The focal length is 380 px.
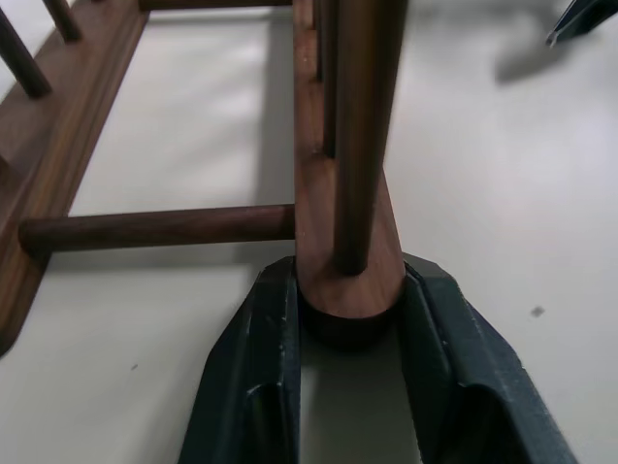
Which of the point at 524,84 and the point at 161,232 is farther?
the point at 524,84

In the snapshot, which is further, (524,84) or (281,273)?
(524,84)

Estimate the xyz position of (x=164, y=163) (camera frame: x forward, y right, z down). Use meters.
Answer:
(0.133, -0.051, -0.024)

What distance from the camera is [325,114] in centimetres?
9.4

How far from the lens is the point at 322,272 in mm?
82

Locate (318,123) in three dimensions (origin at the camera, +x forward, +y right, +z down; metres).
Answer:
(0.112, 0.003, -0.032)

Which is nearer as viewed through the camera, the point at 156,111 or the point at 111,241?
the point at 111,241

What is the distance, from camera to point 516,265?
0.337 feet

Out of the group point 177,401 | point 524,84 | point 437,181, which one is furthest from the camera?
point 524,84

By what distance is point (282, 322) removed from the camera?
0.222 ft

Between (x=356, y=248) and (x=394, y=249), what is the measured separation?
1.3 centimetres

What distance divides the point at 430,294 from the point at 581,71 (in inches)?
5.74

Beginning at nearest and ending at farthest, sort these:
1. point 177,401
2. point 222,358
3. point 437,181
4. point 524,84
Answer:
point 222,358
point 177,401
point 437,181
point 524,84

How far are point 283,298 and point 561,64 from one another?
0.539 feet

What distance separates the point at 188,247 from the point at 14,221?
0.04 m

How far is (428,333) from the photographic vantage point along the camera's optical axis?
2.61 inches

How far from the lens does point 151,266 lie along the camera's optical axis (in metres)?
0.11

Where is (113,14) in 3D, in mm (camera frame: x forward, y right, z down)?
(173, -89, -100)

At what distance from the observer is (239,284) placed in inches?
3.96

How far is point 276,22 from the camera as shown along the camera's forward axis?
7.37 inches

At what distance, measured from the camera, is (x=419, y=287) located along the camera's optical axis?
2.93 inches

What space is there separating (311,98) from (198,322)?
0.243 ft

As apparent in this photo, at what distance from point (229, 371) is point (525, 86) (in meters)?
0.15
